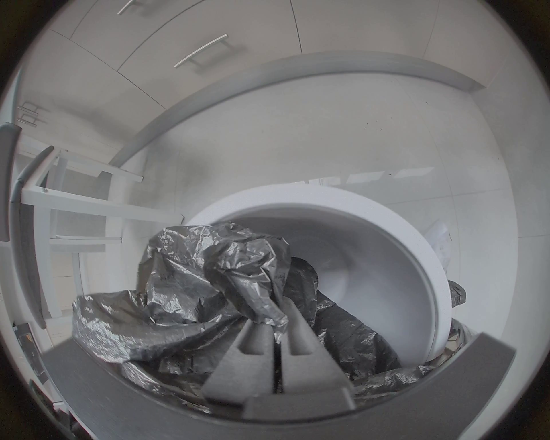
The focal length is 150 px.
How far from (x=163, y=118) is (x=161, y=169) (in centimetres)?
21.0

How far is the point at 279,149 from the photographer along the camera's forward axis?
355 mm

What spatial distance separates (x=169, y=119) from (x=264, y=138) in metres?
0.46

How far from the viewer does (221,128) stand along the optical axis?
417mm

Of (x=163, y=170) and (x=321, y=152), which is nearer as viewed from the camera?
(x=321, y=152)

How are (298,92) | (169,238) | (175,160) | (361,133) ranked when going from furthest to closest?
(175,160)
(298,92)
(361,133)
(169,238)

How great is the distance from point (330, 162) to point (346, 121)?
13.6 centimetres

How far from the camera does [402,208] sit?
0.27 meters

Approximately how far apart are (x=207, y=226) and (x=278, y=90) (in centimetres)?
51.8

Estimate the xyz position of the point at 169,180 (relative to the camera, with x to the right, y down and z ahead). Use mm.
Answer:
(-377, -144, 455)

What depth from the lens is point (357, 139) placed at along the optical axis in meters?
0.31

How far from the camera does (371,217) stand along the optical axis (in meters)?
0.07

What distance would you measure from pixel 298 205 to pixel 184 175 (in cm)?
49.5

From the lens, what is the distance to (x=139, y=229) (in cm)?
48.2

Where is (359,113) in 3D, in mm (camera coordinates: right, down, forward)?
(227, -283, 309)

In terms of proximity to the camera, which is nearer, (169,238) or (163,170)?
(169,238)

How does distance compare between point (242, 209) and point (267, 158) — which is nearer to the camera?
point (242, 209)

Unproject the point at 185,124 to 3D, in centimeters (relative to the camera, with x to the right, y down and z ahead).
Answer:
(-35.8, -38.2, 47.5)

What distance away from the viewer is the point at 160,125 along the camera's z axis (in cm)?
46.6

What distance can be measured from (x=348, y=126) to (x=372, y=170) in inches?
5.17

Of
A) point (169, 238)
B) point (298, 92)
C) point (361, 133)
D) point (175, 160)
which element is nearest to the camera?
point (169, 238)

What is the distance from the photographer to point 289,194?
0.264 feet

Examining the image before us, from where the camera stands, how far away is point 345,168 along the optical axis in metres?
0.31
